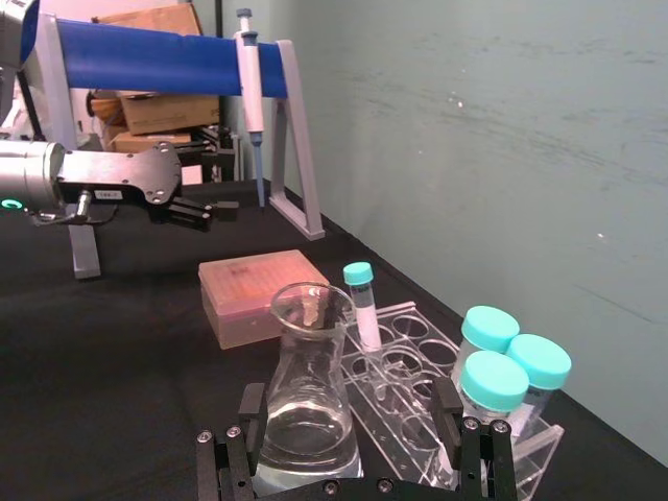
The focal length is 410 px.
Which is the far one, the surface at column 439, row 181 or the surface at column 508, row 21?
surface at column 439, row 181
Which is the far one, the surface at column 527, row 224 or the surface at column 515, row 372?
surface at column 527, row 224
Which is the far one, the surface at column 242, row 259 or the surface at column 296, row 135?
surface at column 296, row 135
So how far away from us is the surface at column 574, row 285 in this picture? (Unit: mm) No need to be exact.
624
